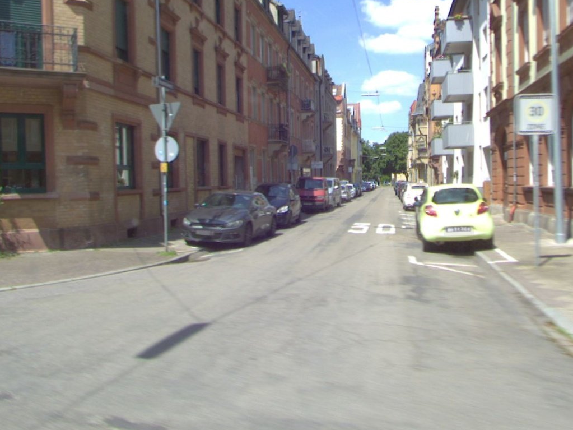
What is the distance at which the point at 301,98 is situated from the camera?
46374 millimetres

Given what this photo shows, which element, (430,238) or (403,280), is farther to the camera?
(430,238)

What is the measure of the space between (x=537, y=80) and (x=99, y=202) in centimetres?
1314

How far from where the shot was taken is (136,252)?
13104mm

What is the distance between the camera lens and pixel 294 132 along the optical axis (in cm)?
4290

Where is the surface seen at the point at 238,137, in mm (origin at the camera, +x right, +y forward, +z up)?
(-2354, 27276, 3724)

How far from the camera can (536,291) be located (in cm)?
791

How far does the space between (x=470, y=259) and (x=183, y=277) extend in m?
6.19

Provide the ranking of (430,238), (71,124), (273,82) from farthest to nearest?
(273,82) > (71,124) > (430,238)

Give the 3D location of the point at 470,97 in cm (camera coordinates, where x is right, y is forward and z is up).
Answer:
(1025, 2993, 625)

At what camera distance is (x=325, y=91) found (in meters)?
61.8

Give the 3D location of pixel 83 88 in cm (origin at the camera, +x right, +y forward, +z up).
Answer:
(-495, 1350, 297)

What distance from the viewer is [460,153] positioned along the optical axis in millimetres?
35314

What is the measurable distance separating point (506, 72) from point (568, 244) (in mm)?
9550

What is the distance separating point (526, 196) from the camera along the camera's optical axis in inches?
740

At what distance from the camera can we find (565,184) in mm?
14305

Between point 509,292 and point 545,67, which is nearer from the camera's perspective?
point 509,292

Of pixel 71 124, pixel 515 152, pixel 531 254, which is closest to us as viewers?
pixel 531 254

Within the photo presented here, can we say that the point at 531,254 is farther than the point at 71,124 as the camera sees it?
No

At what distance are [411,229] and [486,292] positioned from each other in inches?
424

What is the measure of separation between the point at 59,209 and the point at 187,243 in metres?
3.39

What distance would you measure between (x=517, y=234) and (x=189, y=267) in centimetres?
953

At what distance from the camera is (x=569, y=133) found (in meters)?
14.2
